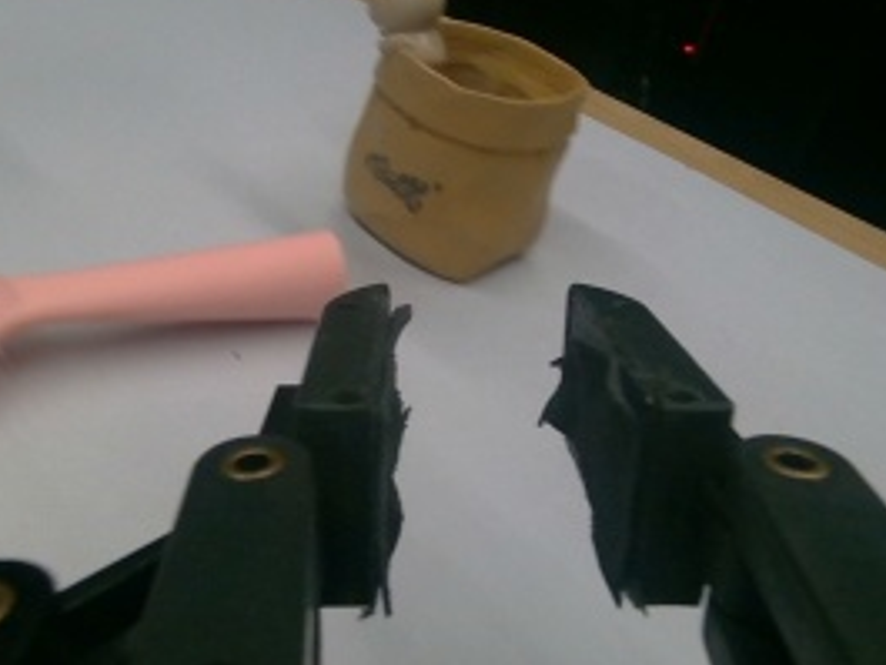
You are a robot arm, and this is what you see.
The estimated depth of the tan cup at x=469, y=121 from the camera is 24.3 cm.
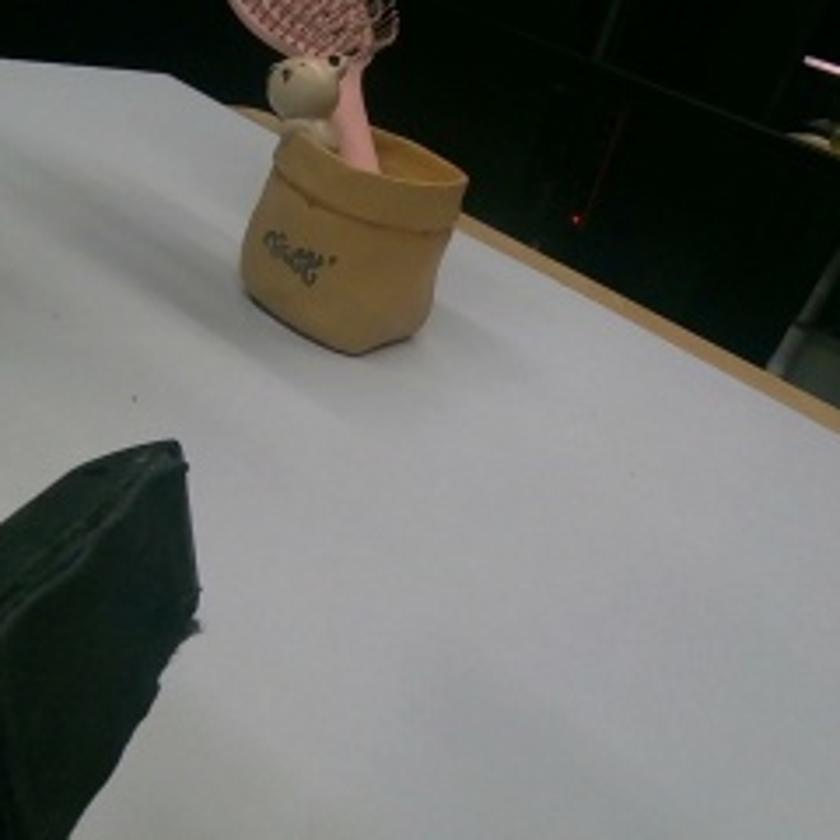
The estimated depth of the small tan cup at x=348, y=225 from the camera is 29.0 cm.
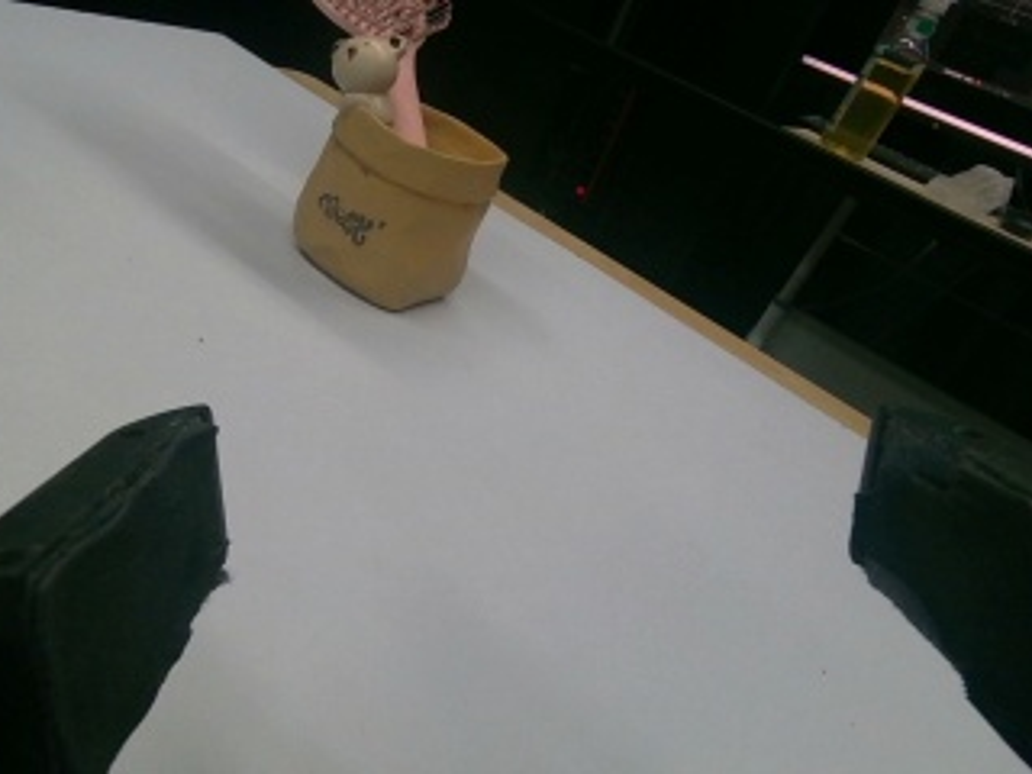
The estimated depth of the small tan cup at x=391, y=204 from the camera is 29.7 cm.
